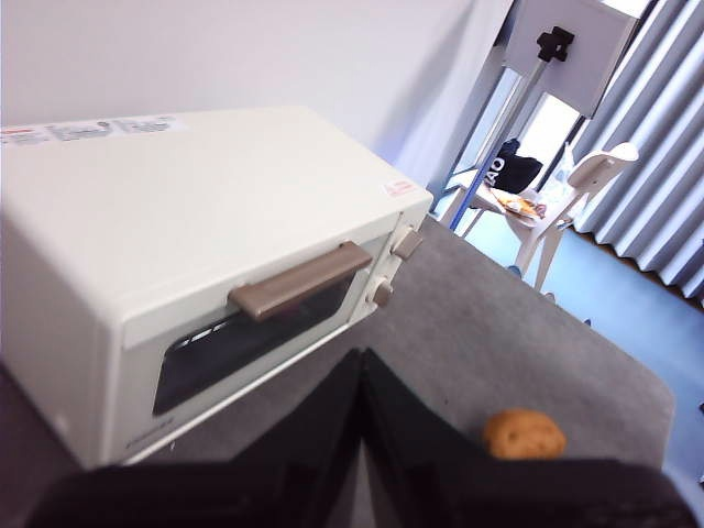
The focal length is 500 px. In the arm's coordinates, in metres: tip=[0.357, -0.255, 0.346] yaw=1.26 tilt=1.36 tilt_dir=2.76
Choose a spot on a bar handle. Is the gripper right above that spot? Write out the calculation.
Bar handle: pixel (279, 292)
Where the gripper would land: below the image
Error right in the image ≈ -0.019 m
Error up in the image ≈ 0.193 m
Image right, in the arm's axes = (cos(yaw), sin(yaw)) = (cos(1.26), sin(1.26)) = (0.306, 0.952)
Image up, in the arm's axes = (-sin(yaw), cos(yaw)) = (-0.952, 0.306)
Move = error right × image right + error up × image up = -0.019 × (0.306, 0.952) + 0.193 × (-0.952, 0.306) = (-0.190, 0.041) m
Target = tip + move = (0.357, -0.255) + (-0.190, 0.041) = (0.167, -0.214) m
Length of the move = √((-0.190)² + 0.041²) = 0.194 m
Lined up (within 0.02 m)? 0.194 ≥ 0.02, so no
